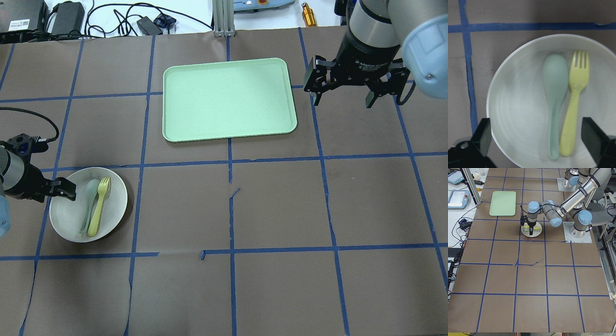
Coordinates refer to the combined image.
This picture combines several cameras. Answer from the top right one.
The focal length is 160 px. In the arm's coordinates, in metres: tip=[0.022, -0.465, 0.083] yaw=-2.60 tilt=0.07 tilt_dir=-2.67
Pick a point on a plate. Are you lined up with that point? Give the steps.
Plate: pixel (518, 116)
Spot straight below the gripper: (529, 97)
Offset right in the picture: about -0.017 m
Offset up in the picture: about -0.027 m
Picture right, in the arm's axes = (cos(yaw), sin(yaw)) = (cos(-2.60), sin(-2.60)) = (-0.857, -0.516)
Picture up, in the arm's axes = (-sin(yaw), cos(yaw)) = (0.516, -0.857)
Move = offset right * picture right + offset up * picture up = -0.017 * (-0.857, -0.516) + (-0.027) * (0.516, -0.857) = (0.001, 0.032) m
New position = tip + move = (0.022, -0.465) + (0.001, 0.032) = (0.023, -0.433) m
Distance to move = sqrt(0.001^2 + 0.032^2) = 0.032 m
Lined up (within 0.02 m)? 0.032 >= 0.02, so no
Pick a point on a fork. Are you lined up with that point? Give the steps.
Fork: pixel (574, 105)
Spot straight below the gripper: (529, 97)
Offset right in the picture: about 0.061 m
Offset up in the picture: about -0.009 m
Picture right, in the arm's axes = (cos(yaw), sin(yaw)) = (cos(-2.60), sin(-2.60)) = (-0.857, -0.516)
Picture up, in the arm's axes = (-sin(yaw), cos(yaw)) = (0.516, -0.857)
Move = offset right * picture right + offset up * picture up = 0.061 * (-0.857, -0.516) + (-0.009) * (0.516, -0.857) = (-0.057, -0.024) m
New position = tip + move = (0.022, -0.465) + (-0.057, -0.024) = (-0.035, -0.489) m
Distance to move = sqrt((-0.057)^2 + (-0.024)^2) = 0.062 m
Lined up (within 0.02 m)? 0.062 >= 0.02, so no
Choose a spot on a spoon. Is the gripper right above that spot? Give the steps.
Spoon: pixel (554, 91)
Spot straight below the gripper: (529, 97)
Offset right in the picture: about 0.033 m
Offset up in the picture: about 0.013 m
Picture right, in the arm's axes = (cos(yaw), sin(yaw)) = (cos(-2.60), sin(-2.60)) = (-0.857, -0.516)
Picture up, in the arm's axes = (-sin(yaw), cos(yaw)) = (0.516, -0.857)
Move = offset right * picture right + offset up * picture up = 0.033 * (-0.857, -0.516) + 0.013 * (0.516, -0.857) = (-0.022, -0.028) m
New position = tip + move = (0.022, -0.465) + (-0.022, -0.028) = (0.000, -0.493) m
Distance to move = sqrt((-0.022)^2 + (-0.028)^2) = 0.036 m
Lined up (within 0.02 m)? 0.036 >= 0.02, so no
